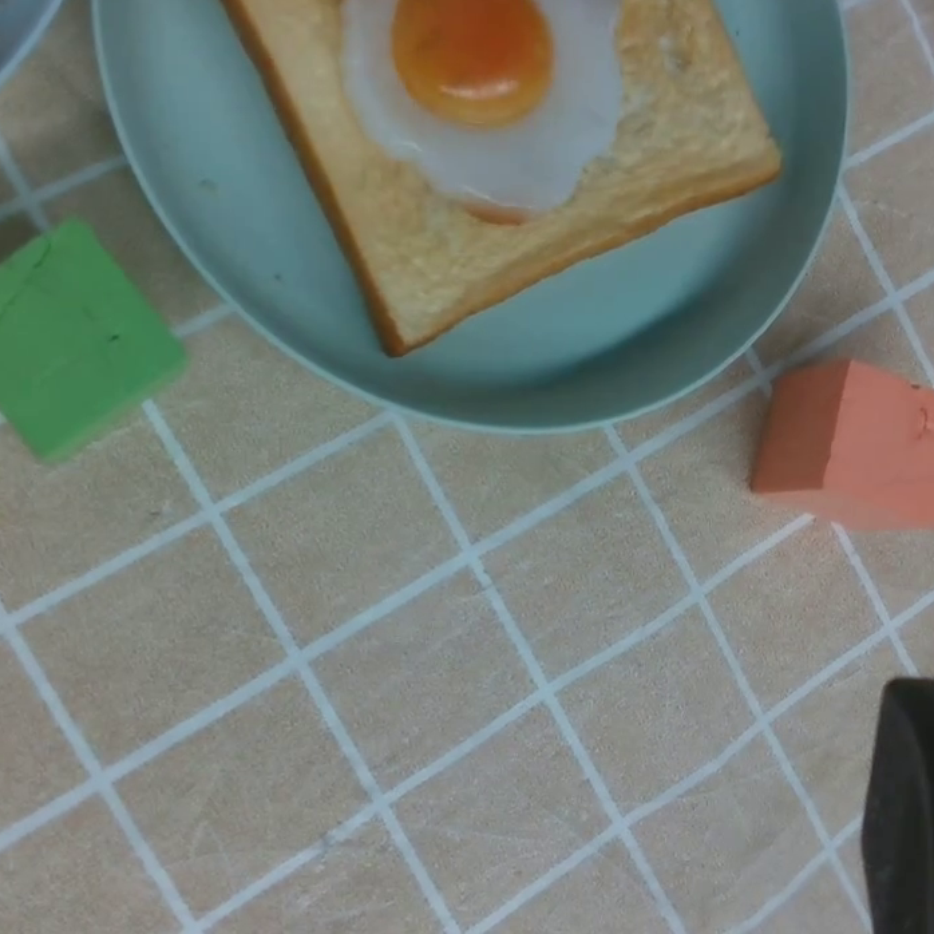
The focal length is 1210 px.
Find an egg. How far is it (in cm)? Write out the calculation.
Pixel: (481, 62)
Endpoints: (348, 95), (621, 95)
Apparent span = 621 − 348 = 273 px
True span ≈ 6.8 cm
Distance = focal length × true span / apparent span = 1210 × 6.8 / 273 = 30.1 cm
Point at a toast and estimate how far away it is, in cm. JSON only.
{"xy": [444, 262], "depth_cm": 28.2}
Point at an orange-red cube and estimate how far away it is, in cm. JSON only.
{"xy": [861, 430], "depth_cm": 30.1}
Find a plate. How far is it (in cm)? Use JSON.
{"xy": [622, 329], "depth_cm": 31.5}
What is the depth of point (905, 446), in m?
0.305
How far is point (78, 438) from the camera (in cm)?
24.3
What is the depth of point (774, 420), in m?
0.326
